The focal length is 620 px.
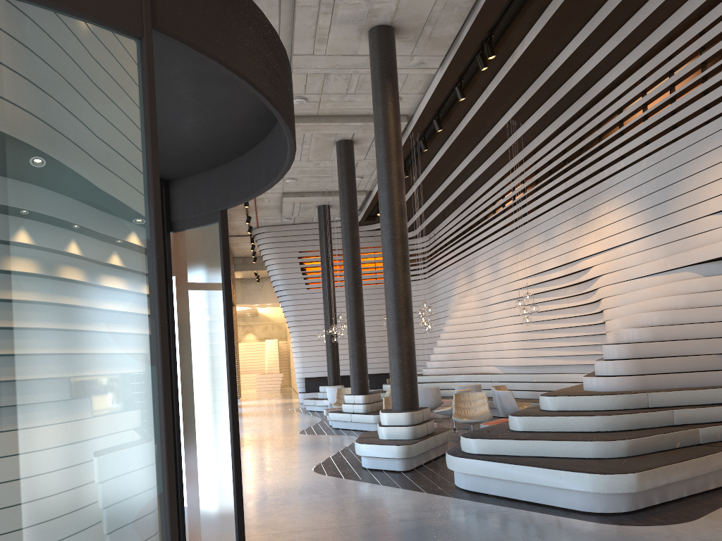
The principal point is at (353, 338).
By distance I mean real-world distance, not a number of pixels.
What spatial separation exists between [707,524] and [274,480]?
477cm

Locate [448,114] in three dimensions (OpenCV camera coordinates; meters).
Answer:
(1.83, -4.31, 11.98)

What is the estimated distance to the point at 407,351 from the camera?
8.39m

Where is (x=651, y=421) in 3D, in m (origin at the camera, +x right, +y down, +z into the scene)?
(3.04, 0.86, 6.35)

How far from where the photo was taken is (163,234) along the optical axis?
163 inches

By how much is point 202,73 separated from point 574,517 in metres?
4.50

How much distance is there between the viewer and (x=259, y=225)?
20.9 m

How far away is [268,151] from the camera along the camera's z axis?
345 centimetres

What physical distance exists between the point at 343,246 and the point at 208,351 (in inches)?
358

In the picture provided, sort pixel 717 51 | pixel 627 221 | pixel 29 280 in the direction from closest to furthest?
pixel 29 280 → pixel 717 51 → pixel 627 221

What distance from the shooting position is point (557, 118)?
10763 millimetres

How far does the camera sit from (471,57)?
32.1 ft

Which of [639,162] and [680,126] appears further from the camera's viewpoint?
[639,162]

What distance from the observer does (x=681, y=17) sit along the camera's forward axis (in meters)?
7.39

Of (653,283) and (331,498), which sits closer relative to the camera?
(331,498)

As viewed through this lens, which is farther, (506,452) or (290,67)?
(506,452)

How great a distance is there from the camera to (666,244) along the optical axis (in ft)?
26.5

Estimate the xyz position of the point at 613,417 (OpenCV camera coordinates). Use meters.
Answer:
(2.62, 0.81, 6.29)

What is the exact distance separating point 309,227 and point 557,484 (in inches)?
658

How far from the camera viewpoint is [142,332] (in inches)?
66.4

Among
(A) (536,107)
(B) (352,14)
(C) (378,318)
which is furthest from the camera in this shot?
(C) (378,318)

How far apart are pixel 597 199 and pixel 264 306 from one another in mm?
27174

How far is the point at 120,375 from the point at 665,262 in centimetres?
796
